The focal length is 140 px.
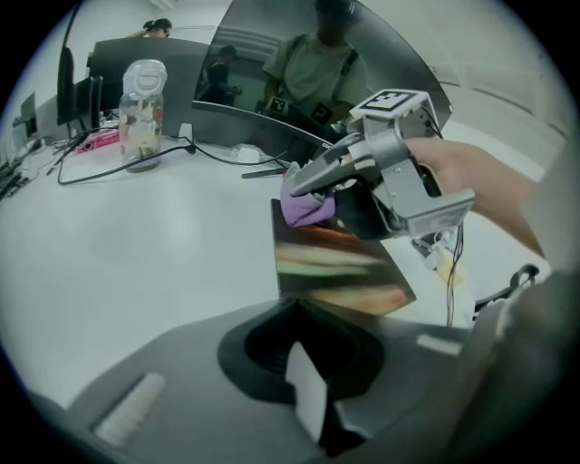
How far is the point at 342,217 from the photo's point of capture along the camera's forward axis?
174 millimetres

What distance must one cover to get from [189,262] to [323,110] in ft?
1.106

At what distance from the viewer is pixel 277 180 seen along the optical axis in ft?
0.979

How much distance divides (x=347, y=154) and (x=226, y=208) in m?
0.160

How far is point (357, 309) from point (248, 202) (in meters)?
0.201

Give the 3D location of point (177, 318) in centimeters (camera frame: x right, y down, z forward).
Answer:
(-8.4, 6.4, 7.1)

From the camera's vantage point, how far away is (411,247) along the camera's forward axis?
0.339 metres

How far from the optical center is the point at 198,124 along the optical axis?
0.277 meters

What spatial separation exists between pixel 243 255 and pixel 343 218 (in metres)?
0.130

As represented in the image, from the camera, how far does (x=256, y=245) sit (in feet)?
0.485

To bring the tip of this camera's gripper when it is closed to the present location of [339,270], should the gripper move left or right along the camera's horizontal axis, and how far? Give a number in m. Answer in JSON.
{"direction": "right", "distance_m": 0.050}

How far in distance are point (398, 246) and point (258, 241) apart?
34.1 centimetres

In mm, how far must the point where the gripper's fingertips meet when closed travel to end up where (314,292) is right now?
24

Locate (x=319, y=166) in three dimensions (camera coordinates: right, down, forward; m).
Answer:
(0.028, -0.070, 0.138)

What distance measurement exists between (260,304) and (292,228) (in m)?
0.110

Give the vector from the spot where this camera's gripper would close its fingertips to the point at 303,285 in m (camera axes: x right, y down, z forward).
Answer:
(0.002, 0.001, 0.020)

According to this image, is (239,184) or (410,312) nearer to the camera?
(410,312)

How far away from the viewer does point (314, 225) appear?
0.706 feet

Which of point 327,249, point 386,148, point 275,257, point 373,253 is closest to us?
point 386,148

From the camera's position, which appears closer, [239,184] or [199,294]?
[199,294]

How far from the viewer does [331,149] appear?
5.07 inches

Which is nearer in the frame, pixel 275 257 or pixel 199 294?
pixel 199 294

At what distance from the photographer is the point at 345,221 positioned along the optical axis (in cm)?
17.2

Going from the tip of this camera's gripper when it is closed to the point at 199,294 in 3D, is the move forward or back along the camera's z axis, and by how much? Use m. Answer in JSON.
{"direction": "back", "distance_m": 0.019}

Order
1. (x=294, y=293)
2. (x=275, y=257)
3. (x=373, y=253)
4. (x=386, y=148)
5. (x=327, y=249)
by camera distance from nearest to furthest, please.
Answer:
(x=386, y=148) < (x=294, y=293) < (x=275, y=257) < (x=327, y=249) < (x=373, y=253)

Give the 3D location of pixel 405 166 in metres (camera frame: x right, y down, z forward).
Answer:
(0.088, -0.051, 0.084)

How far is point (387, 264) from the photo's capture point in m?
0.215
